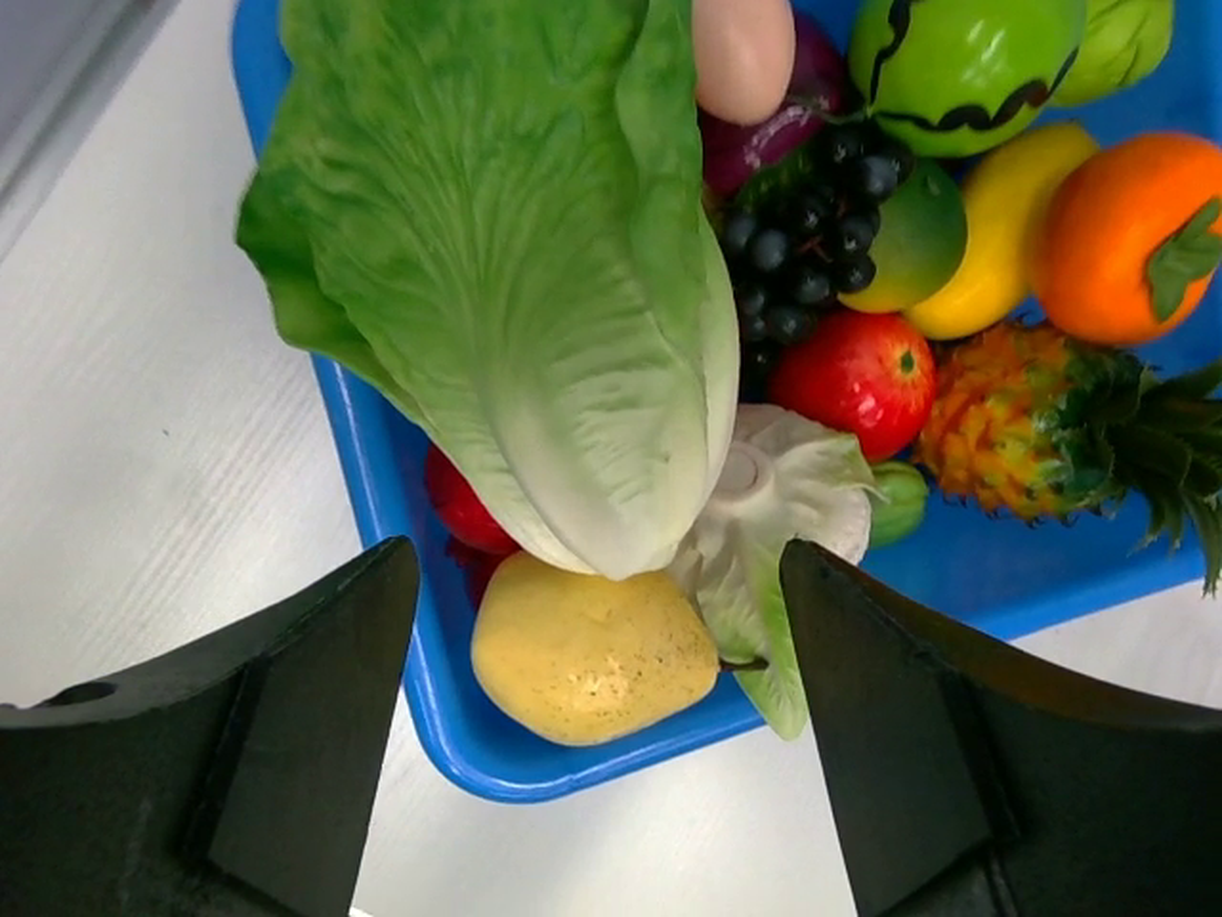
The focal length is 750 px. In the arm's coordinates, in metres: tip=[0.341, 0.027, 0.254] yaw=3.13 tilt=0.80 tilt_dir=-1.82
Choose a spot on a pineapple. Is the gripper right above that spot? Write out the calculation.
Pineapple: at (1051, 425)
Where the gripper would land: (554, 514)
Gap right in the picture ≈ 0.240 m
Gap up in the picture ≈ 0.023 m
Picture right, in the arm's axes = (cos(yaw), sin(yaw)) = (cos(3.13), sin(3.13)) = (-1.000, 0.012)
Picture up, in the arm's axes = (-sin(yaw), cos(yaw)) = (-0.012, -1.000)
Move = gap right · picture right + gap up · picture up = 0.240 · (-1.000, 0.012) + 0.023 · (-0.012, -1.000) = (-0.240, -0.020) m
New position = tip + move = (0.341, 0.027) + (-0.240, -0.020) = (0.101, 0.007) m
Length of the move = √((-0.240)² + (-0.020)²) = 0.241 m
Lined up (within 0.02 m)? 0.241 ≥ 0.02, so no
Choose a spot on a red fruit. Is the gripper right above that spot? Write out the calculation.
Red fruit: at (860, 377)
Where the gripper would land: (554, 514)
Gap right in the picture ≈ 0.159 m
Gap up in the picture ≈ 0.043 m
Picture right, in the arm's axes = (cos(yaw), sin(yaw)) = (cos(3.13), sin(3.13)) = (-1.000, 0.012)
Picture up, in the arm's axes = (-sin(yaw), cos(yaw)) = (-0.012, -1.000)
Move = gap right · picture right + gap up · picture up = 0.159 · (-1.000, 0.012) + 0.043 · (-0.012, -1.000) = (-0.160, -0.041) m
New position = tip + move = (0.341, 0.027) + (-0.160, -0.041) = (0.181, -0.014) m
Length of the move = √((-0.160)² + (-0.041)²) = 0.165 m
Lined up (within 0.02 m)? 0.165 ≥ 0.02, so no
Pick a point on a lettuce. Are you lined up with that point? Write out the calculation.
Lettuce: at (472, 224)
Where the gripper would land: (554, 514)
Gap right in the picture ≈ -0.024 m
Gap up in the picture ≈ 0.073 m
Picture right, in the arm's axes = (cos(yaw), sin(yaw)) = (cos(3.13), sin(3.13)) = (-1.000, 0.012)
Picture up, in the arm's axes = (-sin(yaw), cos(yaw)) = (-0.012, -1.000)
Move = gap right · picture right + gap up · picture up = -0.024 · (-1.000, 0.012) + 0.073 · (-0.012, -1.000) = (0.023, -0.073) m
New position = tip + move = (0.341, 0.027) + (0.023, -0.073) = (0.364, -0.046) m
Length of the move = √(0.023² + (-0.073)²) = 0.077 m
Lined up (within 0.02 m)? 0.077 ≥ 0.02, so no
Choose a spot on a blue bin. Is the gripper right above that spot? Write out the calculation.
Blue bin: at (1007, 577)
Where the gripper would land: (554, 514)
Gap right in the picture ≈ 0.229 m
Gap up in the picture ≈ -0.049 m
Picture right, in the arm's axes = (cos(yaw), sin(yaw)) = (cos(3.13), sin(3.13)) = (-1.000, 0.012)
Picture up, in the arm's axes = (-sin(yaw), cos(yaw)) = (-0.012, -1.000)
Move = gap right · picture right + gap up · picture up = 0.229 · (-1.000, 0.012) + (-0.049) · (-0.012, -1.000) = (-0.228, 0.052) m
New position = tip + move = (0.341, 0.027) + (-0.228, 0.052) = (0.113, 0.079) m
Length of the move = √((-0.228)² + 0.052²) = 0.234 m
Lined up (within 0.02 m)? 0.234 ≥ 0.02, so no
